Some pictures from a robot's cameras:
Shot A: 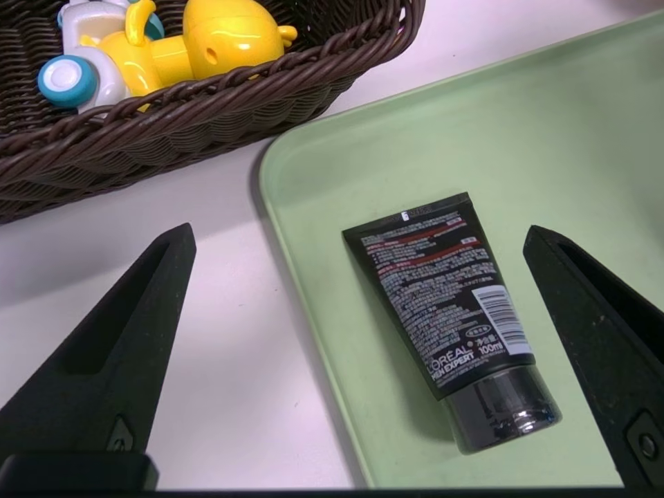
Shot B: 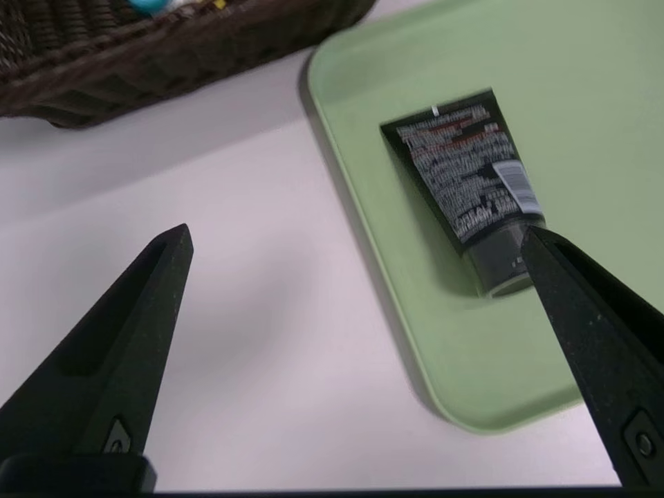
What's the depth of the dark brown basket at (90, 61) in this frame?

About 20.6 cm.

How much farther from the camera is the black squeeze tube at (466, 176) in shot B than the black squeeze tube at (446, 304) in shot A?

3.9 cm.

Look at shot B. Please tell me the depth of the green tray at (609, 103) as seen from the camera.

About 29.2 cm.

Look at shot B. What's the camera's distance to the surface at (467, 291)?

About 27.3 cm.

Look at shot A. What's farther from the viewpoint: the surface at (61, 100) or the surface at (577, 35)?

The surface at (577, 35).

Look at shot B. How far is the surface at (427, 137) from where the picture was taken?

About 28.1 cm.

